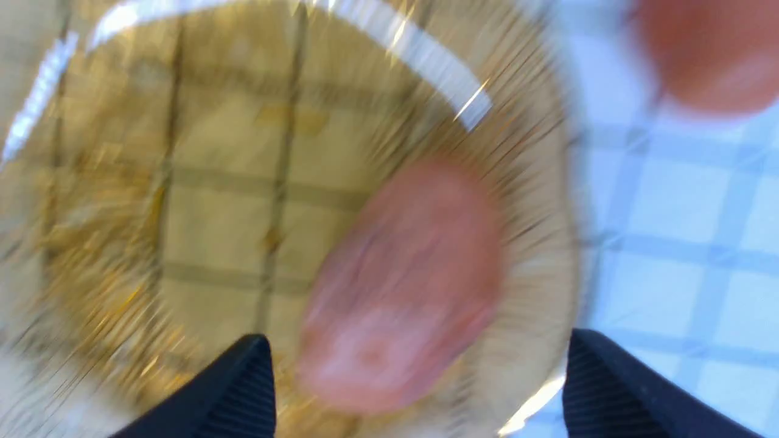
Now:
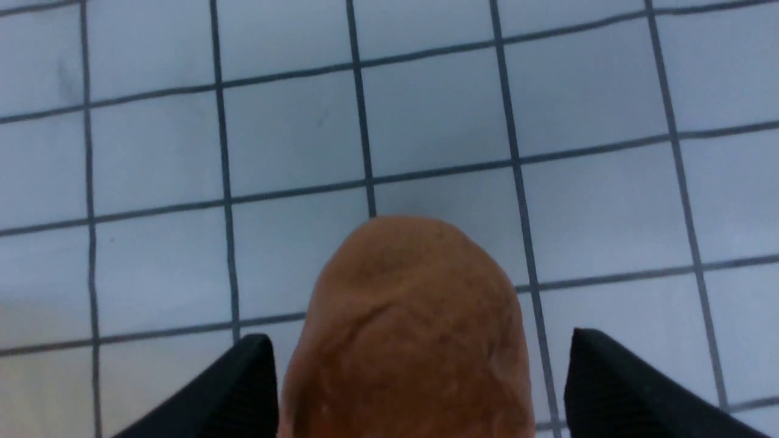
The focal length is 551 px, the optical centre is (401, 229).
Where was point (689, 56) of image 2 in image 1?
out of view
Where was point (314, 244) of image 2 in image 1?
out of view
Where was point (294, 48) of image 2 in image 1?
out of view
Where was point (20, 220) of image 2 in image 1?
out of view
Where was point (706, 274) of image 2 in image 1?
out of view
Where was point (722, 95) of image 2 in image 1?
out of view
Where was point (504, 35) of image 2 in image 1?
out of view
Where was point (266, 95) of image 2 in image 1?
out of view
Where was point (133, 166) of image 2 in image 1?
out of view
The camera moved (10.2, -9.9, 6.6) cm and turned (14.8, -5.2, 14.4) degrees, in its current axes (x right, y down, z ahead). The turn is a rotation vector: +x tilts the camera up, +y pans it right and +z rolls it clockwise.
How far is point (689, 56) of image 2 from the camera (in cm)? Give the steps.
Match in image 1: out of view, so can't triangulate
Depth ≈ 17.2 cm
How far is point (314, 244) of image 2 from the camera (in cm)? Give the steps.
Match in image 1: out of view, so can't triangulate
Depth ≈ 17.6 cm
